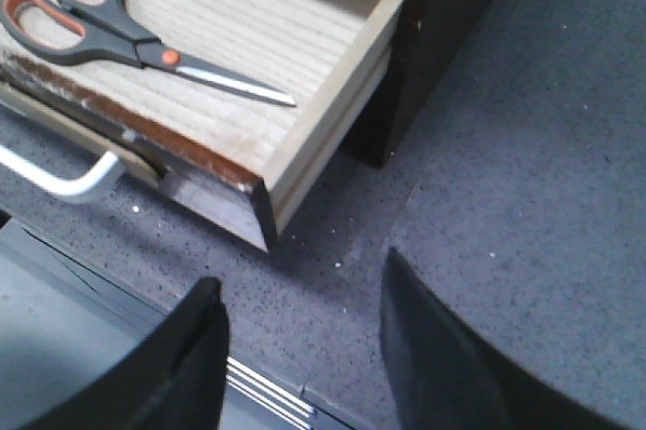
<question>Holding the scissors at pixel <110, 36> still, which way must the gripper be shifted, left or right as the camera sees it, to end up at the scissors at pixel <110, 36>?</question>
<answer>left</answer>
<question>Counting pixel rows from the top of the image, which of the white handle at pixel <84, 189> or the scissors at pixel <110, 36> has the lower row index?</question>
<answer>the scissors</answer>
